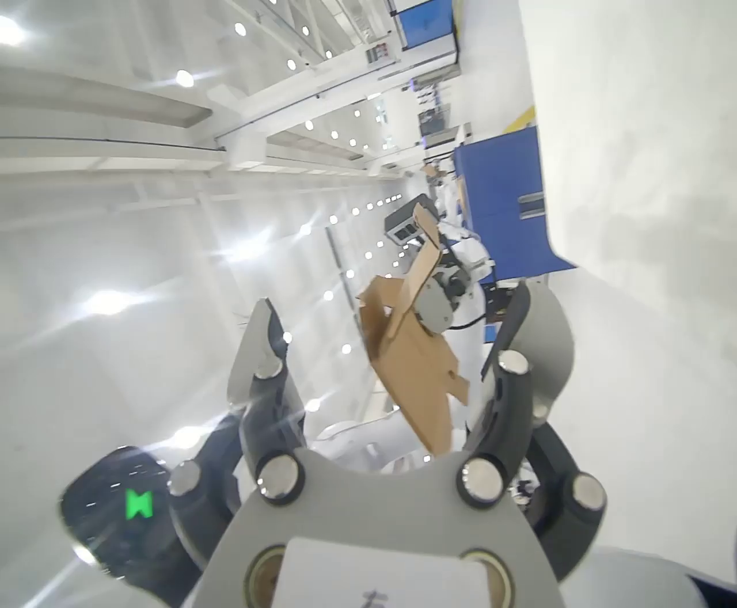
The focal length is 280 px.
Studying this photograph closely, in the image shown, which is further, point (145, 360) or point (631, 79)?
point (145, 360)

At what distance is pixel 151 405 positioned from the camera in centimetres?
331.2

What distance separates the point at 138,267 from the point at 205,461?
4.707 m

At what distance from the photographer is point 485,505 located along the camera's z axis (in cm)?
5.4

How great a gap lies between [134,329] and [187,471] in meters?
4.508

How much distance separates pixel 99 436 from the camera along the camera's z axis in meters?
2.824

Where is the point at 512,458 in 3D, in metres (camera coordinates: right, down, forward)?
(0.032, 0.040, 0.066)

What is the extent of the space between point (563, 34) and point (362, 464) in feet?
2.807

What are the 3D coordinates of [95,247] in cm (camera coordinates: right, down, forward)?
(-352.2, -58.1, 315.7)

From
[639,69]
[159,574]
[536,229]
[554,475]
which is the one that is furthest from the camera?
[536,229]

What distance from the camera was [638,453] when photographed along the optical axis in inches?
53.98

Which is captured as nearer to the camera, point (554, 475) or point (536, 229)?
point (554, 475)

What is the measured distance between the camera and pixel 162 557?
35.9 centimetres

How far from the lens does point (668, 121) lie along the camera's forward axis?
0.799ft

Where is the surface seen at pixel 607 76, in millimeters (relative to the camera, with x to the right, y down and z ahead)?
(286, -274, 326)

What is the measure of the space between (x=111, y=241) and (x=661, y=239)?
4856mm

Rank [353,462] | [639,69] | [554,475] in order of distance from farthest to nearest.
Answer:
1. [353,462]
2. [639,69]
3. [554,475]

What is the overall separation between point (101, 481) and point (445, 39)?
6664mm

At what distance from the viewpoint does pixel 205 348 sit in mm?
4012

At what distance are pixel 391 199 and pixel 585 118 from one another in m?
7.820

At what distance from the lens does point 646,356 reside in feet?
4.479

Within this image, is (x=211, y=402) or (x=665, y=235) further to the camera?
(x=211, y=402)

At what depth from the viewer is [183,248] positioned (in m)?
4.043
